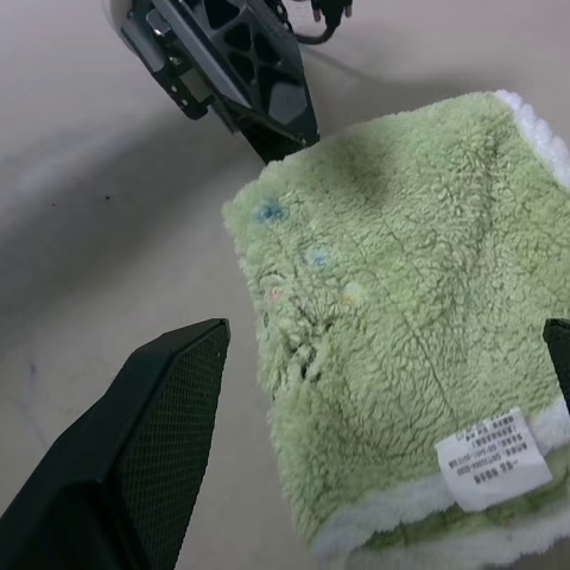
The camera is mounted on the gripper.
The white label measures 2 cm across.
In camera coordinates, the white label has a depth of 11 cm.
